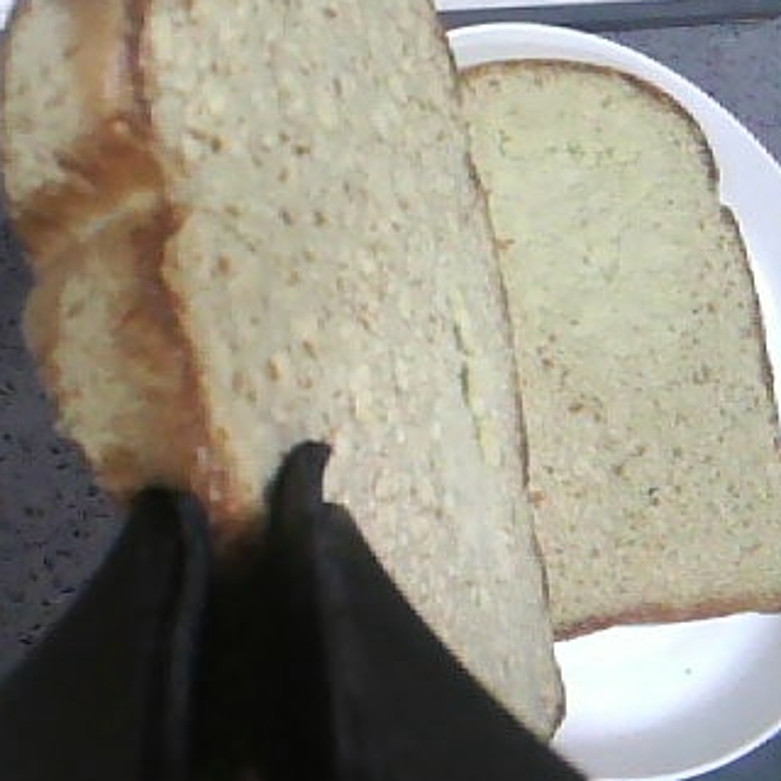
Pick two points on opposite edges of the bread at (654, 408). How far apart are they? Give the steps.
Real size ≈ 13.8 cm
Opposite edges: (593, 66), (692, 618)
Size in pixels = √((692 − 593)² + (618 − 66)²) = 561 px
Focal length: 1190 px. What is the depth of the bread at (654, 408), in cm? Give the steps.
Distance from the camera = focal length × real size / size in pixels = 1190 × 13.8 / 561 = 29.3 cm
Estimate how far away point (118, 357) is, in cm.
11.6
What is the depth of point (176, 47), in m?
0.120
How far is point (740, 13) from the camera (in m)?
0.365
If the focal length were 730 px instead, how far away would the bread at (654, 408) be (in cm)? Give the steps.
Distance from the camera = focal length × real size / size in pixels = 730 × 13.8 / 561 = 18.0 cm
